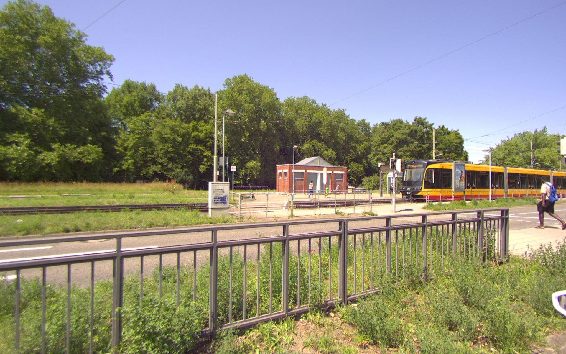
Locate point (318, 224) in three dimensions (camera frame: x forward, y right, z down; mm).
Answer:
(10597, 1220, 1600)

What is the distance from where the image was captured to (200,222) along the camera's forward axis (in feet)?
34.5

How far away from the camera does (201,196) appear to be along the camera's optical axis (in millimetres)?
21748

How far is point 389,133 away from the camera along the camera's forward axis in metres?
63.8

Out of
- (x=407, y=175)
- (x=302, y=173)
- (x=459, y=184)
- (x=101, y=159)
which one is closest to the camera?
(x=459, y=184)

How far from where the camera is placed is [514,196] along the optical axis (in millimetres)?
24925

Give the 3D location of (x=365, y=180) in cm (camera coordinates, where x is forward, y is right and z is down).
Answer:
(4817, 1331, 24)

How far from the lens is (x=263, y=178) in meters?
60.5

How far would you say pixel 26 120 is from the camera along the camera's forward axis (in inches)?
1314

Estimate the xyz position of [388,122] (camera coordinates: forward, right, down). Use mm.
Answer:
(68170, 24202, -12740)

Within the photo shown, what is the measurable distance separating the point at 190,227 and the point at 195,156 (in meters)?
44.2

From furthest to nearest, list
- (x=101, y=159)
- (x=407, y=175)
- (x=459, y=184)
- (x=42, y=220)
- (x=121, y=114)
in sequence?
(x=121, y=114), (x=101, y=159), (x=407, y=175), (x=459, y=184), (x=42, y=220)

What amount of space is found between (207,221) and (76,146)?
35558mm

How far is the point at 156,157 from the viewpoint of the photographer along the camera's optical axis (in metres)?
46.2

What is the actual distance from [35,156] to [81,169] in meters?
6.22

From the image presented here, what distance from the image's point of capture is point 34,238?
7872mm

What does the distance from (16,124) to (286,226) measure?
4106 cm

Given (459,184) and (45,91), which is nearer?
(459,184)

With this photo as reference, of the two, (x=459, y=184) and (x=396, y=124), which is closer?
(x=459, y=184)

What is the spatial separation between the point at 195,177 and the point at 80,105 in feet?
62.7

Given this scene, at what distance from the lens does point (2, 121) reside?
110 feet

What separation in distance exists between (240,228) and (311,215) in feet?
13.1

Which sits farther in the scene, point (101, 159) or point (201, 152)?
point (201, 152)
